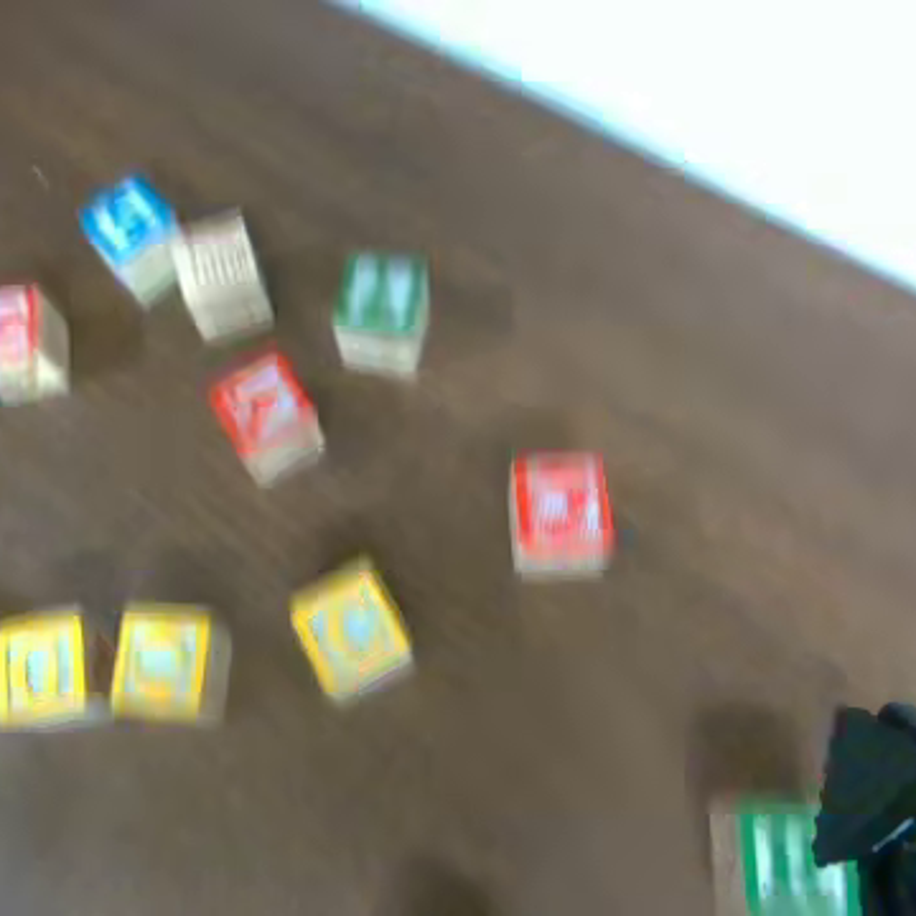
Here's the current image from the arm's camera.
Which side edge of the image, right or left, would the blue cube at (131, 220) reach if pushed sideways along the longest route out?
right

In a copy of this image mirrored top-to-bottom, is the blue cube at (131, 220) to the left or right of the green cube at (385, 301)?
left

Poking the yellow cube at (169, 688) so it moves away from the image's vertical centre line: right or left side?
right

